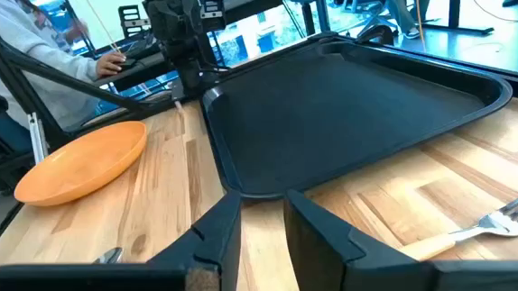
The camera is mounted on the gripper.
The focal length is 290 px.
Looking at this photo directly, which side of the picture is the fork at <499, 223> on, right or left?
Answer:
Right.
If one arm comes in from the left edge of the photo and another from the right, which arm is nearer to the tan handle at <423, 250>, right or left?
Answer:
Right.
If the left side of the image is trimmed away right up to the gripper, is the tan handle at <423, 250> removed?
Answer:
No.
